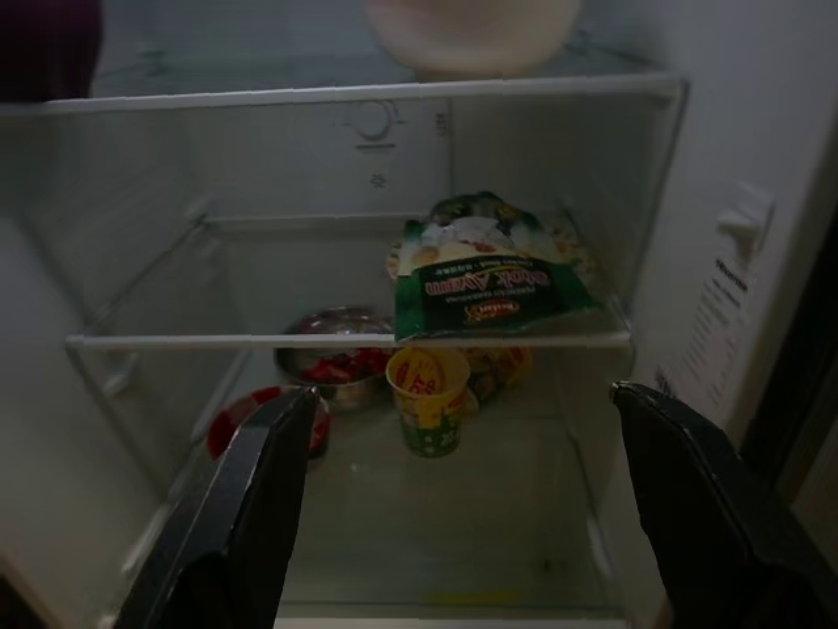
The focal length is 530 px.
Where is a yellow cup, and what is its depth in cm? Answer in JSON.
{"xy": [428, 379], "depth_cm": 58.1}
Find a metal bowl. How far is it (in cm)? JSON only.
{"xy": [362, 393], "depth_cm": 60.6}
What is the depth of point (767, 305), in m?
0.240
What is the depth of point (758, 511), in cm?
7.0
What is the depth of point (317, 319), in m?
0.693
